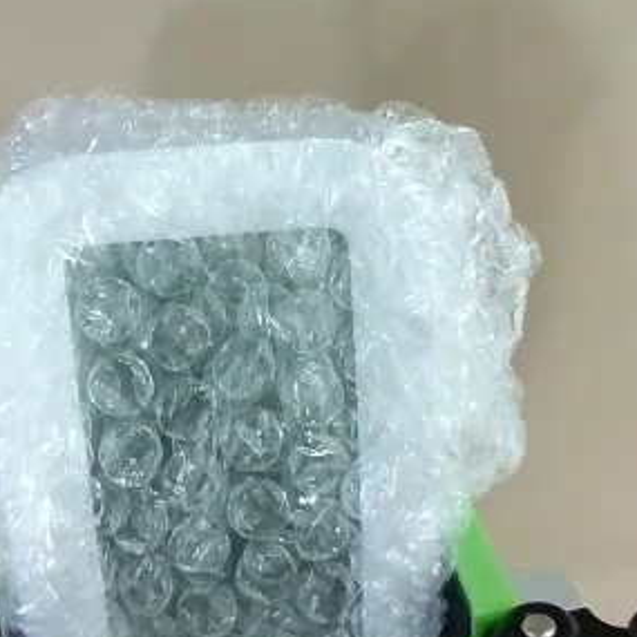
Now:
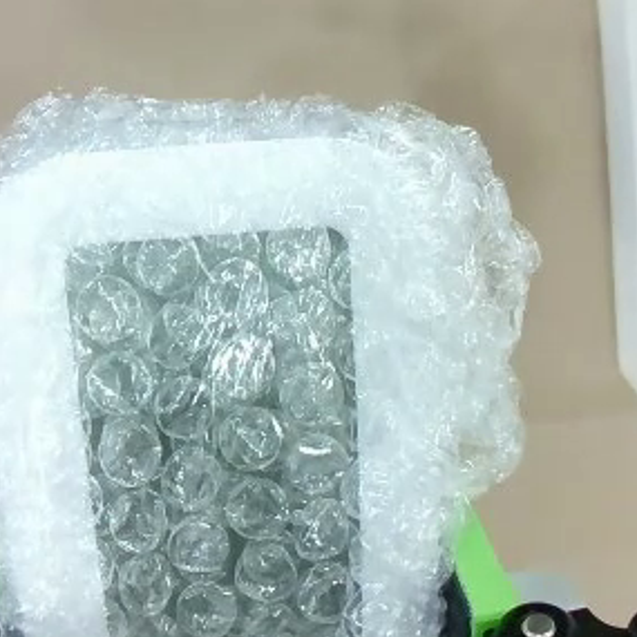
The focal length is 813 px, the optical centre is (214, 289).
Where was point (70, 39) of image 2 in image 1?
out of view
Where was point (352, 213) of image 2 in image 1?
moved
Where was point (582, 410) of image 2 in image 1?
[596, 568]
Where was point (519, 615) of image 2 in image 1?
on the gripper
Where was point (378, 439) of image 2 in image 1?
moved
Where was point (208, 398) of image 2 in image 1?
moved
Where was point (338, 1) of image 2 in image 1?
out of view
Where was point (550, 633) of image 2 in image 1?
on the gripper
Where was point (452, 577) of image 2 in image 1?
on the gripper
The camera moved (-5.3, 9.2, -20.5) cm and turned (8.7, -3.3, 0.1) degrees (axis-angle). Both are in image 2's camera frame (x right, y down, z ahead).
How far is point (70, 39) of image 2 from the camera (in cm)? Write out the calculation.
Match in image 1: out of view, so can't triangulate
Estimated depth ≈ 48.1 cm
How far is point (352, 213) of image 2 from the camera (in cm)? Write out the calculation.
Match in image 1: it moved, so can't triangulate
Estimated depth ≈ 10.6 cm
